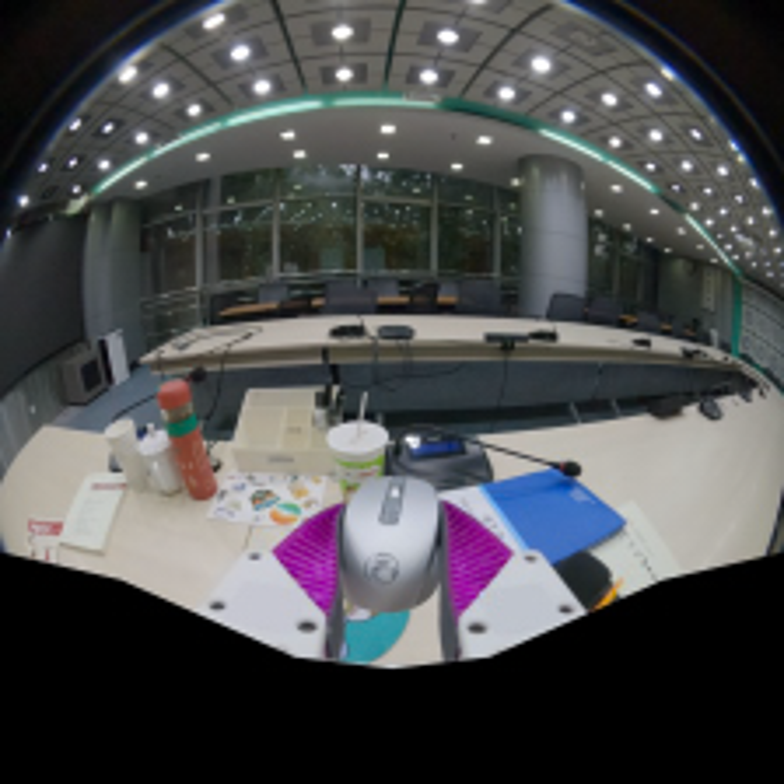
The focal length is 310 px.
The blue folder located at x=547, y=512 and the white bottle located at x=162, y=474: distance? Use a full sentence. The blue folder located at x=547, y=512 and the white bottle located at x=162, y=474 are 27.0 in apart.
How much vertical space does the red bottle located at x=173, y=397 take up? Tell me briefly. The red bottle located at x=173, y=397 stands 8.6 in high.
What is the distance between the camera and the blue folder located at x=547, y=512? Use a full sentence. From the lens, the blue folder located at x=547, y=512 is about 16.8 in away.
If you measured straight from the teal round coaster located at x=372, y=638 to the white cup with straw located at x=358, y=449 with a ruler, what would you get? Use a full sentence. The distance of the teal round coaster located at x=372, y=638 from the white cup with straw located at x=358, y=449 is about 10.3 in.
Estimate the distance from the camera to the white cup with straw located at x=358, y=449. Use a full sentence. The estimated depth of the white cup with straw located at x=358, y=449 from the camera is 16.7 in.
